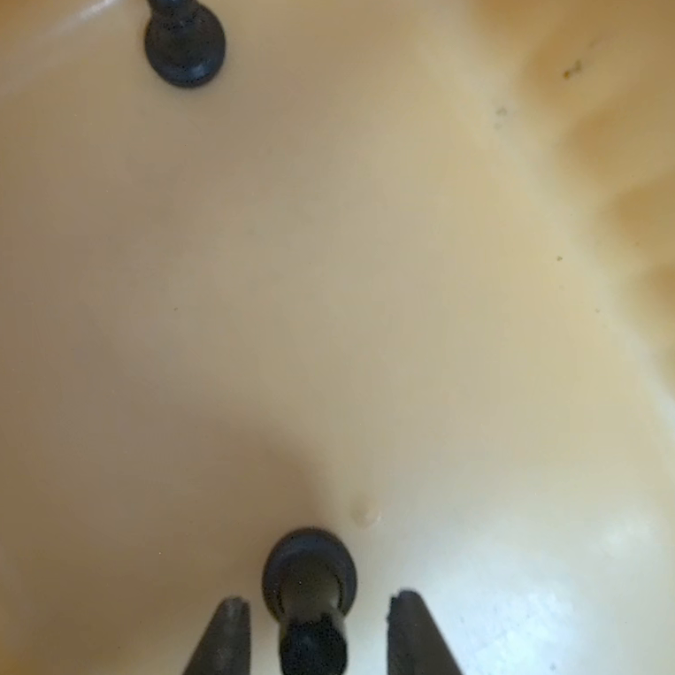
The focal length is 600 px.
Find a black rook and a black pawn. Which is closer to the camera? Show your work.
Black rook: pixel (310, 627), depth ≈ 9.1 cm
Black pawn: pixel (182, 30), depth ≈ 11.2 cm
Comparison: 9.1 < 11.2
Answer: black rook
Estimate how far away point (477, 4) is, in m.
0.118
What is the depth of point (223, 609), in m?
0.089
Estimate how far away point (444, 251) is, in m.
0.126
